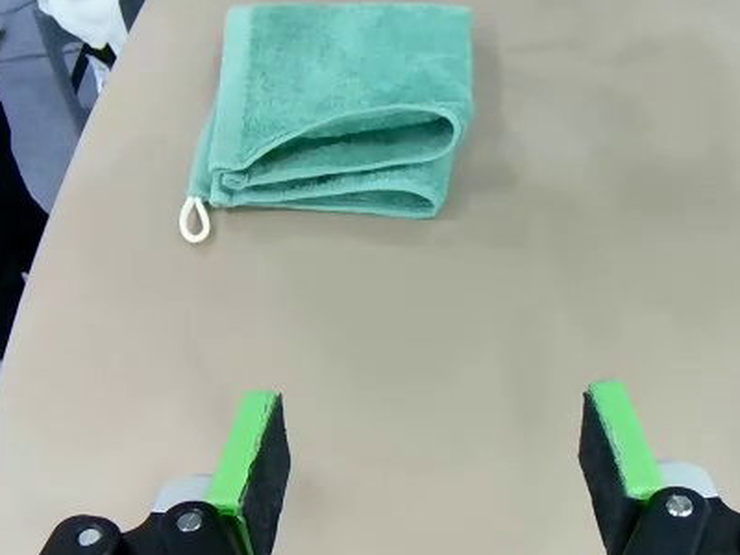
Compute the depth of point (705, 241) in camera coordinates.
0.399m.
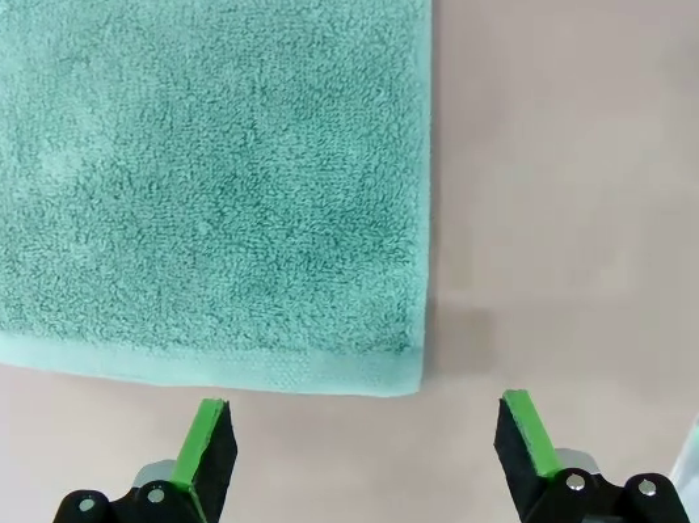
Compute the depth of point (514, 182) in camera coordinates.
0.154m.
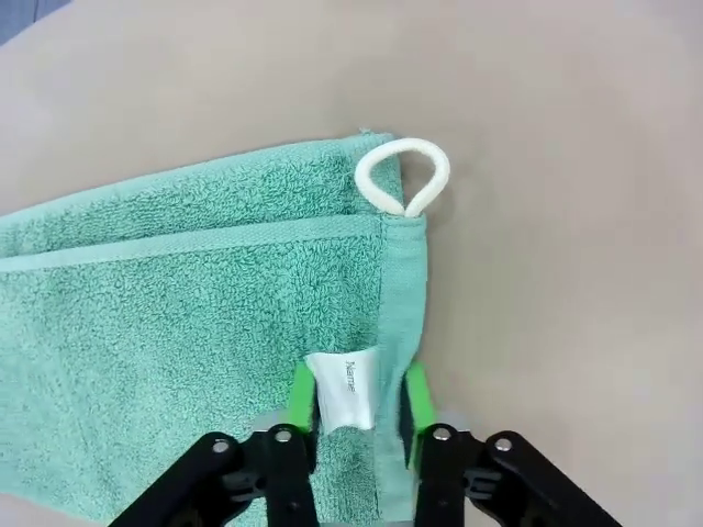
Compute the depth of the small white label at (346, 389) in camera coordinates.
0.133m.
